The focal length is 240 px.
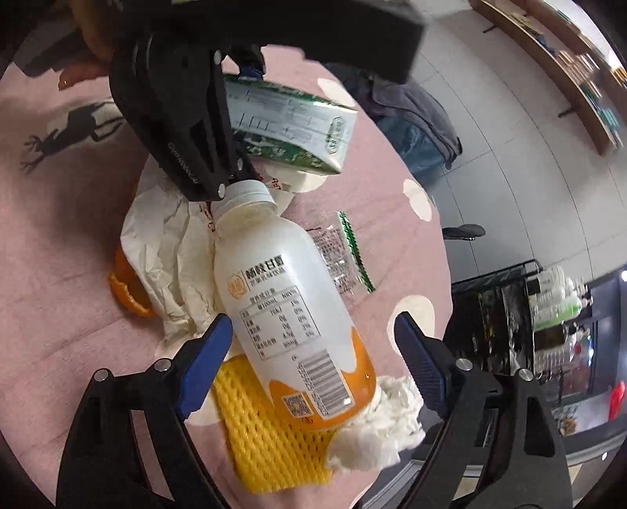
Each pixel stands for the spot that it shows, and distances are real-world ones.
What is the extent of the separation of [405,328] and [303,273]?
0.181 ft

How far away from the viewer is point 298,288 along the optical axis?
11.5 cm

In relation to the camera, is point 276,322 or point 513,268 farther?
point 513,268

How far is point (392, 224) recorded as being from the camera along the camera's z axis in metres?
0.260

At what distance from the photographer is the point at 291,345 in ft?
0.360

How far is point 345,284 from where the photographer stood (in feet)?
0.673

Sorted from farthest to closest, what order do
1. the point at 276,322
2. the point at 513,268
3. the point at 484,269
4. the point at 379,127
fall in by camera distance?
the point at 484,269, the point at 513,268, the point at 379,127, the point at 276,322

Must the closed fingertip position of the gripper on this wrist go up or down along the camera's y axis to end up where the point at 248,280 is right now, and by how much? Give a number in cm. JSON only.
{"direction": "up", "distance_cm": 2.4}

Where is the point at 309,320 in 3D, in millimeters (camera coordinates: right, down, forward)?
(-3, 31, 112)

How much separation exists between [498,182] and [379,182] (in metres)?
0.976

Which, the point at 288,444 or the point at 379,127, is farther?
the point at 379,127

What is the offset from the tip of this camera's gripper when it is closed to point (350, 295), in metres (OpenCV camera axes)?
(0.030, -0.002, 0.075)

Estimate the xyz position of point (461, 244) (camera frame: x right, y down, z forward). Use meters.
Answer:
(0.704, -0.049, 1.002)

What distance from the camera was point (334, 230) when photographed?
21.8 centimetres

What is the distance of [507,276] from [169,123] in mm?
814

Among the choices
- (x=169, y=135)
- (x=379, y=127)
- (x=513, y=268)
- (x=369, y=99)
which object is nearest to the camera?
(x=169, y=135)

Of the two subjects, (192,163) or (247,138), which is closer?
(192,163)

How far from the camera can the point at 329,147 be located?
5.24 inches

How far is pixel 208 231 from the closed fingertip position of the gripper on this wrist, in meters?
0.084

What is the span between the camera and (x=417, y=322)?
0.227 metres

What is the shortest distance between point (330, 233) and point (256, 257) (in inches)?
4.37

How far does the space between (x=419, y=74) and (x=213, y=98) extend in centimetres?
157.1

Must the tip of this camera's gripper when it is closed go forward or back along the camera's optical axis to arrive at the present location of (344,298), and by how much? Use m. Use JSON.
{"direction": "forward", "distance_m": 0.072}

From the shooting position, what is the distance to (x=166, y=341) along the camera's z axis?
0.128m

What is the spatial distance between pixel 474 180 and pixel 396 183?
945 millimetres

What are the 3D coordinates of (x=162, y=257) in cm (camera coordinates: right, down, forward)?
(-8.2, 0.1, 11.2)

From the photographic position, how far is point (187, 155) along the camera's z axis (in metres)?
0.083
